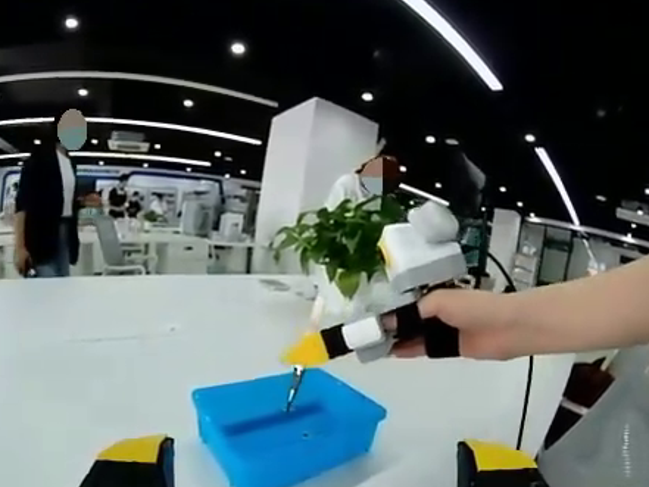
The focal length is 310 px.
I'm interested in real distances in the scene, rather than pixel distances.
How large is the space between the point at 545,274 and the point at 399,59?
14.045 ft

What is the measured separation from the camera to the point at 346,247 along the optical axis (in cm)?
75.8

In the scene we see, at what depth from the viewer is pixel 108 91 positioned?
116.17 inches

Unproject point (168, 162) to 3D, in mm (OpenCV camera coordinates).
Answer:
(-2626, -1471, 4725)

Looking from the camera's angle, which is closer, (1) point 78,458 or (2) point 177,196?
(1) point 78,458

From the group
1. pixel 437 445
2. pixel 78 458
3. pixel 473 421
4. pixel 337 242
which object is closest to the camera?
pixel 78 458

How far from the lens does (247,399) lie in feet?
0.978

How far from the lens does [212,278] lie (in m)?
1.077

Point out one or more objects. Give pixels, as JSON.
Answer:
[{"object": "container", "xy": [317, 436]}]

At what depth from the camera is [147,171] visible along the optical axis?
14.973 ft

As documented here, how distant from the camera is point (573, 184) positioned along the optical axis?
3431 millimetres

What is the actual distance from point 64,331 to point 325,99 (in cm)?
348.9

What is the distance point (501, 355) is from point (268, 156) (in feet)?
12.546

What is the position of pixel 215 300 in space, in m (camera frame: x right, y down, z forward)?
(-0.297, 0.151, 0.799)

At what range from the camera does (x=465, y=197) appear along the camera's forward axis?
186.0 centimetres

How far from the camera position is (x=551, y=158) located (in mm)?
3115

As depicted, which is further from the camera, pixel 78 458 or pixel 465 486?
pixel 78 458

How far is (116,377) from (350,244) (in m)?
0.541
